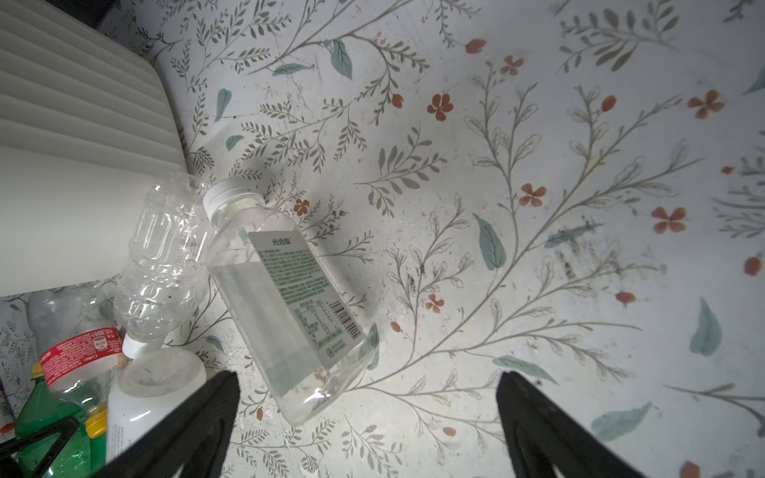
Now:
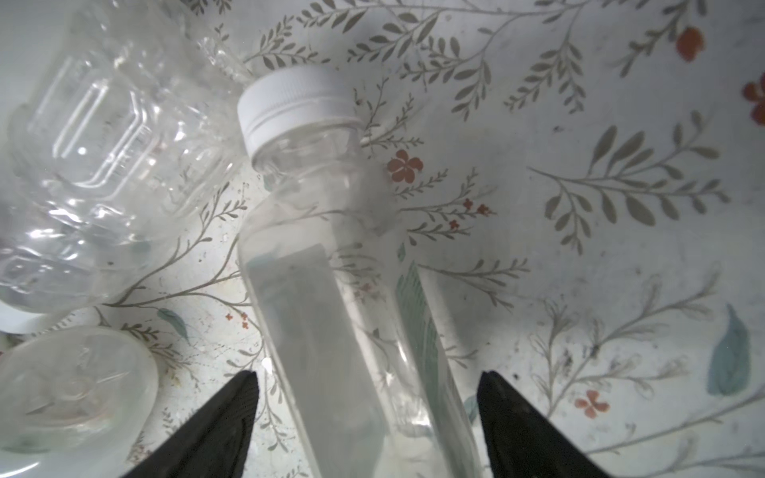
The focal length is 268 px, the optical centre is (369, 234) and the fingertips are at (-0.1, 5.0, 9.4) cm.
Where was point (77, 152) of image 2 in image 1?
[151, 244]
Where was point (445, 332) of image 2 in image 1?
[346, 290]
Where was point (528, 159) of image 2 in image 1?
[352, 179]
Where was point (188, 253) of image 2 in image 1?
[214, 298]
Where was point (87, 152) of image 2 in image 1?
[154, 243]
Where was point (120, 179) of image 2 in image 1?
[166, 252]
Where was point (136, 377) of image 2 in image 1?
[191, 369]
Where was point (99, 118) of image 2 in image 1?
[156, 228]
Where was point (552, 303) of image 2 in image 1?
[391, 249]
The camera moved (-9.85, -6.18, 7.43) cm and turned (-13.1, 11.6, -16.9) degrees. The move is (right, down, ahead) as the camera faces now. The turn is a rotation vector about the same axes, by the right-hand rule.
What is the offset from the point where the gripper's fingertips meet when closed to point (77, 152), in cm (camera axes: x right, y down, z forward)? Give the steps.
Same point in image 1: (151, 244)
Lens distortion: small, but non-square pixels can throw off triangulation
Estimated depth ≈ 8.8 cm
Right of the camera ≈ -9.5 cm
Down from the camera ≈ -2.5 cm
Offset = (right, down, depth) - fingertips = (-9.5, -2.5, 8.8) - (-0.1, 5.0, 9.4) = (-9.4, -7.5, -0.6) cm
Would the fingertips close on that exact spot? no
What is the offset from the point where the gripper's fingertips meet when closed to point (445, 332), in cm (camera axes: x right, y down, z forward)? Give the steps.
Same point in image 1: (346, 290)
Lens distortion: small
With the camera's turn undone = (346, 290) rotated by (13.1, -11.6, 16.9) degrees = (284, 212)
Parallax in x = 284 - 445 = -161 px
Pixels from centre = 284 - 369 = -85 px
Depth = (focal length * move right - pixels from centre * move ahead) / parallax = (268 * (-9.85) - (-85) * 7.43) / (-161) = (-2639.8 - (-631.55)) / (-161) = -2008.25 / (-161) = 12.5 cm
Right of the camera ≈ 3.5 cm
Down from the camera ≈ 4.3 cm
Offset = (right, down, depth) - fingertips = (3.5, 4.3, 12.5) - (-0.1, 5.0, 9.4) = (3.6, -0.7, 3.1) cm
Would the fingertips close on that exact spot? no
